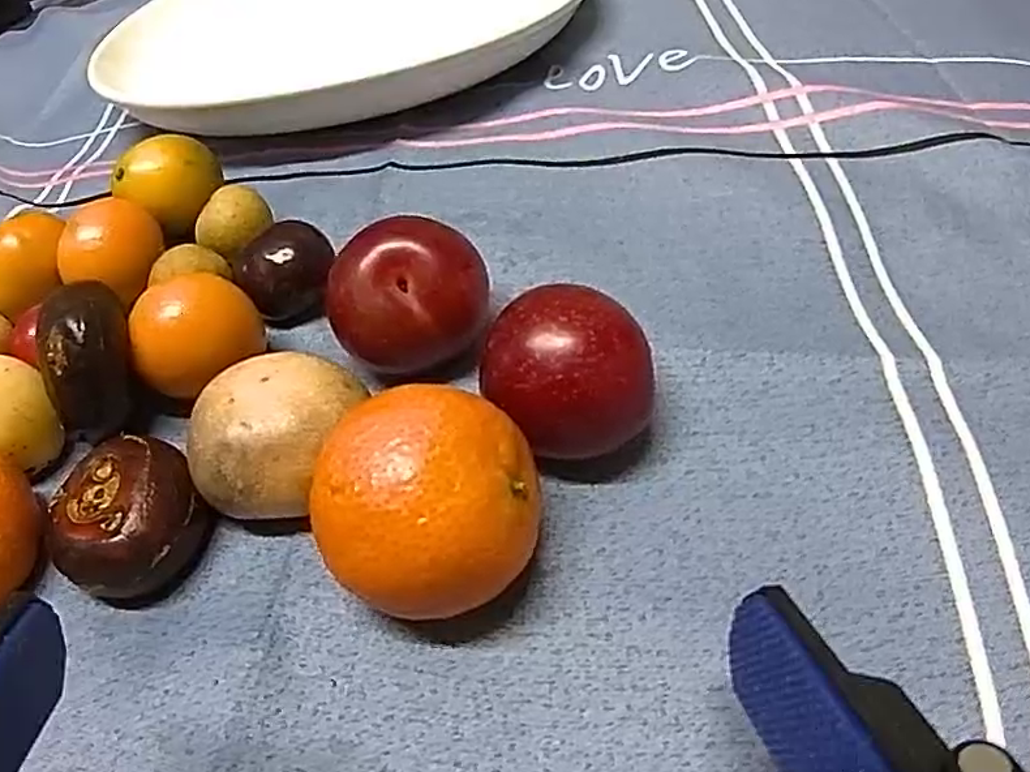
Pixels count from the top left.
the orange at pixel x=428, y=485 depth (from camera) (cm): 13.7
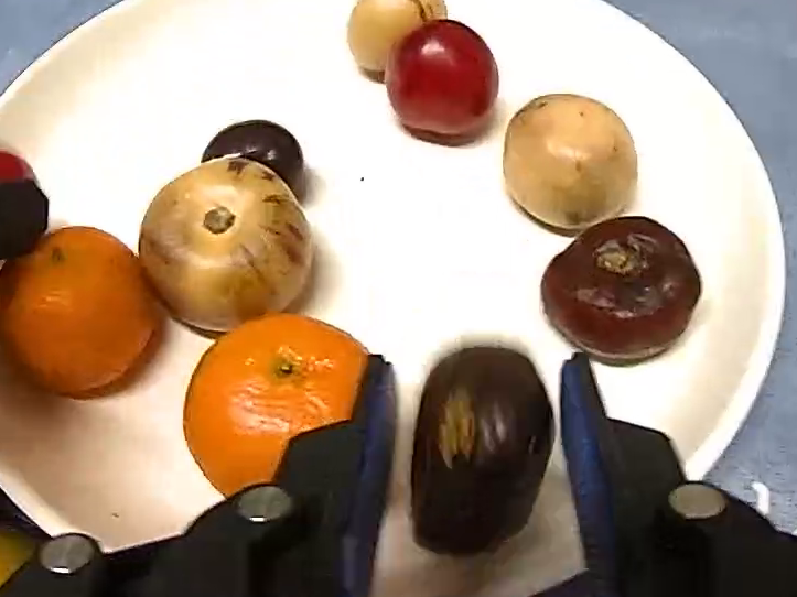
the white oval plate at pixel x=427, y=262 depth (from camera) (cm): 20.0
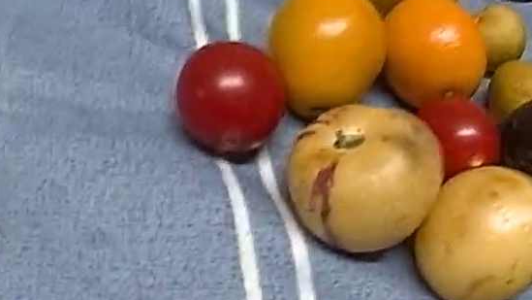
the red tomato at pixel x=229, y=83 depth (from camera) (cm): 15.7
